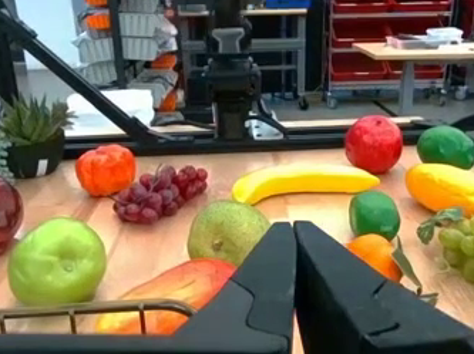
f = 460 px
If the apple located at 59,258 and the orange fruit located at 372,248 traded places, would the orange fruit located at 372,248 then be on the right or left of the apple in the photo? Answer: left
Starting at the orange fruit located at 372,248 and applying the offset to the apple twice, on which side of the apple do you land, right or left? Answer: left
